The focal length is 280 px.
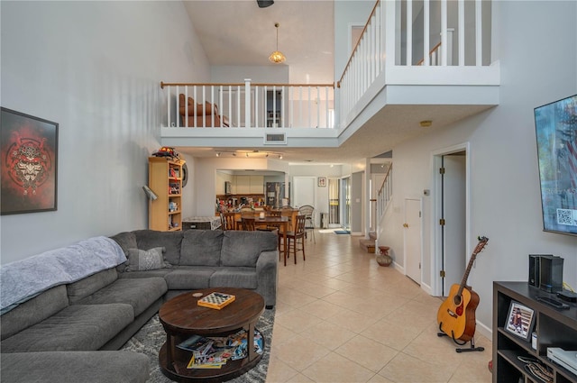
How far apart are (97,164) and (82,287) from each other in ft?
5.01

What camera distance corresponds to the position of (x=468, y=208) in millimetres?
3080

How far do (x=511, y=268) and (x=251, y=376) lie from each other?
2.39 metres

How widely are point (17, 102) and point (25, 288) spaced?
1536 mm

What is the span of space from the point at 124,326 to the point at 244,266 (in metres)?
1.61

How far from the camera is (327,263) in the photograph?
5.63m

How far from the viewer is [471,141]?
302 cm

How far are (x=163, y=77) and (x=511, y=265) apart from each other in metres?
6.05

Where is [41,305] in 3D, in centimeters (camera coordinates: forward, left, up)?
(217, 192, -89)

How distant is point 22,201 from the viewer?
2381mm

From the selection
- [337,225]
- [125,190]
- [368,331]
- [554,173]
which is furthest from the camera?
[337,225]

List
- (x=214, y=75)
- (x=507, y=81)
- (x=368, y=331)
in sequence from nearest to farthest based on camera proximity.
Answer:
(x=507, y=81)
(x=368, y=331)
(x=214, y=75)

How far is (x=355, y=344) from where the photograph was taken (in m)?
2.65

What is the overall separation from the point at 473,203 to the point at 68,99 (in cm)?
444

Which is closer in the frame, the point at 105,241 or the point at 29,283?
the point at 29,283

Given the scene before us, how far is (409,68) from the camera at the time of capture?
2529mm

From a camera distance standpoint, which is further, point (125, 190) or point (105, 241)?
point (125, 190)

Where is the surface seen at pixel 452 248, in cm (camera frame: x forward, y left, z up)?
(381, -224, -78)

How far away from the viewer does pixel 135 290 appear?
110 inches

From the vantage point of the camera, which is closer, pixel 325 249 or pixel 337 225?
pixel 325 249

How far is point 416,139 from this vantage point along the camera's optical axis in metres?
4.39

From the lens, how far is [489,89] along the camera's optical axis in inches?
101

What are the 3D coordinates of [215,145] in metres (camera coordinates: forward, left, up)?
(5.44, 1.42, 0.90)
